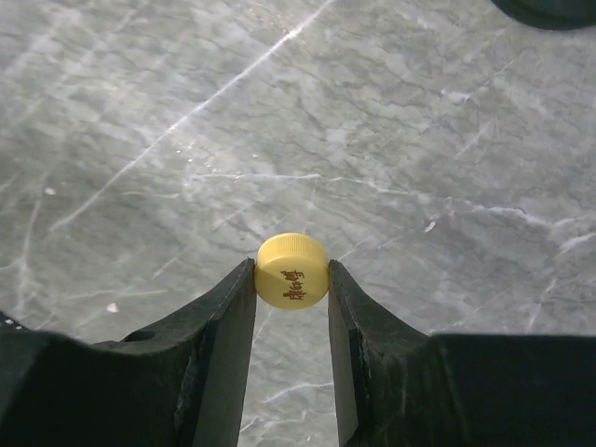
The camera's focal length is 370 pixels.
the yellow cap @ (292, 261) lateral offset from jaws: Right: 0.001 metres
